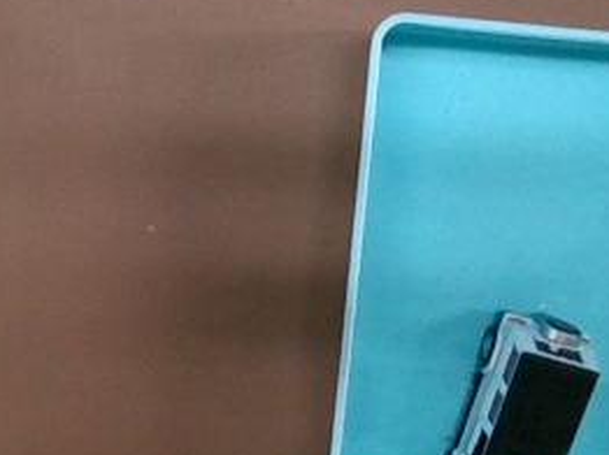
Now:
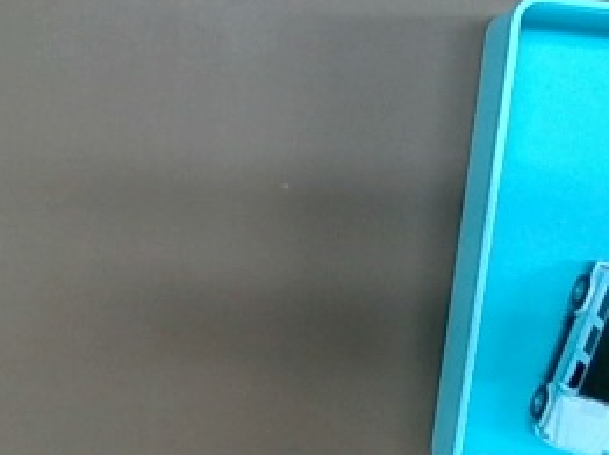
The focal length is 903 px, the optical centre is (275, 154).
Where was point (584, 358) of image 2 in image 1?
[487, 427]
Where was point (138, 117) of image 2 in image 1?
out of view
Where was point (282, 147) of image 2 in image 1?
[143, 184]
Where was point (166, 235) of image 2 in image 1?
[17, 284]
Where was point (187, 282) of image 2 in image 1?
[43, 335]
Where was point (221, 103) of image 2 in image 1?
[73, 135]
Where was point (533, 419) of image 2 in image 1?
out of view
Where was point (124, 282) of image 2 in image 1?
out of view
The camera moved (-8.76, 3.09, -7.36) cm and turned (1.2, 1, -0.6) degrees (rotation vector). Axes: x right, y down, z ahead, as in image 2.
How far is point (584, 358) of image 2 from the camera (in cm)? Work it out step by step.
In image 1: (487, 427)
Lens distortion: small
Without the rotation = (487, 427) rotated by (-1.2, -1, 0.6) degrees = (469, 449)
Disparity in x = 469 - 584 = -115 px
Pixels from centre = 469 - 275 = 194 px
Depth = (focal length * move right - pixels from centre * move ahead) / disparity = (903 * (-8.76) - 194 * (-7.36)) / (-115) = (-7910.28 - (-1427.84)) / (-115) = -6482.44 / (-115) = 56.4 cm
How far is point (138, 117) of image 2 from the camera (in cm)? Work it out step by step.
In image 1: out of view, so can't triangulate
Estimated depth: about 57.6 cm
